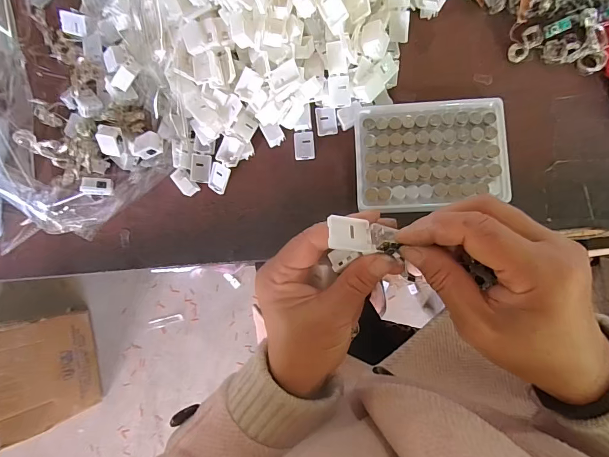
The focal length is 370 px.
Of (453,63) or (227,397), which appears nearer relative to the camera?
(227,397)

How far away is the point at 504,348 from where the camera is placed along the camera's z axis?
7.51 inches

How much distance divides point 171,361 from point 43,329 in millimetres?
331

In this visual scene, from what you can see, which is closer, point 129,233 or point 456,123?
point 456,123

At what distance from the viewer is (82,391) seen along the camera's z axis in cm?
104.3

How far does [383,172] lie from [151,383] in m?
1.048

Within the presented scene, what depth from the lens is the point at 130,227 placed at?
1.247 feet

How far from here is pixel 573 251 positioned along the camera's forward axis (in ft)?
0.564

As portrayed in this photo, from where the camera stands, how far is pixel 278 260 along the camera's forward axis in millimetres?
239

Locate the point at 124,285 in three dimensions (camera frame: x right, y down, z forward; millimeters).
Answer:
(-540, 171, 1132)

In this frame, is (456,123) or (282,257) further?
(456,123)

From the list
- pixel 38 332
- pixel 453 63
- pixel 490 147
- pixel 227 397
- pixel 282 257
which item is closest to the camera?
pixel 282 257

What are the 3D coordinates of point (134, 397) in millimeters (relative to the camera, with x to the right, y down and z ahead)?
(-490, 489, 1090)

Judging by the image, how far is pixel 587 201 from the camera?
0.324 metres

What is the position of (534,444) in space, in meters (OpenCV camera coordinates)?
(0.133, 0.124, 0.208)

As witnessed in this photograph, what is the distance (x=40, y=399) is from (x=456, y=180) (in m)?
1.049

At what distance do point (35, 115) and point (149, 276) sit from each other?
0.800 m

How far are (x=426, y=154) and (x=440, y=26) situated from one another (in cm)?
14.4

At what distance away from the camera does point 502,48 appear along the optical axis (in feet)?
1.142

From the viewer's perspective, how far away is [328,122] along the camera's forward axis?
360 millimetres

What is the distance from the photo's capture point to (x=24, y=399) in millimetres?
862

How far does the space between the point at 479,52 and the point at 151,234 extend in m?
0.370

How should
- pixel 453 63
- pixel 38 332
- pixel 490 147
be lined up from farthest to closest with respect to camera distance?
pixel 38 332 → pixel 453 63 → pixel 490 147
